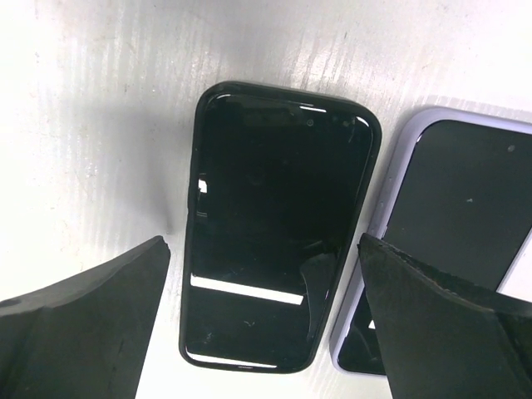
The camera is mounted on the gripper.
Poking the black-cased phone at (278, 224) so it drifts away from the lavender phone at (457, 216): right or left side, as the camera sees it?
right
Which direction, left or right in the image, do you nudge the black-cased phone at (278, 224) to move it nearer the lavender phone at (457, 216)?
right
